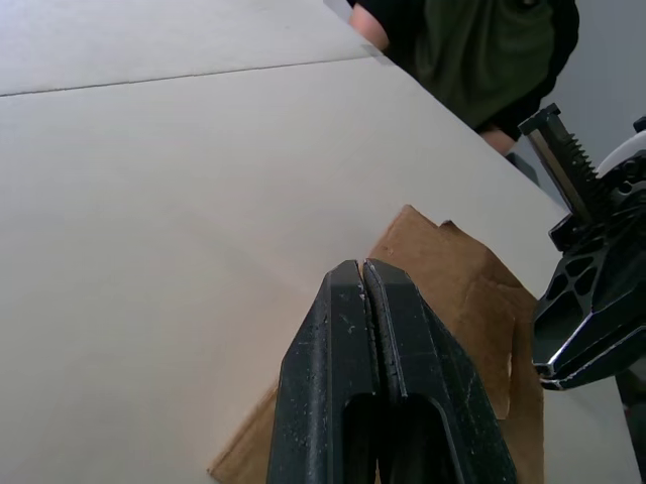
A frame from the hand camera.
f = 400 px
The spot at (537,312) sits 12 cm from the camera.
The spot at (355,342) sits 6 cm from the camera.
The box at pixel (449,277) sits 13 cm from the camera.
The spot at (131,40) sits 24 cm from the camera.
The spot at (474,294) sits 13 cm from the camera.
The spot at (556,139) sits 14 cm from the camera.
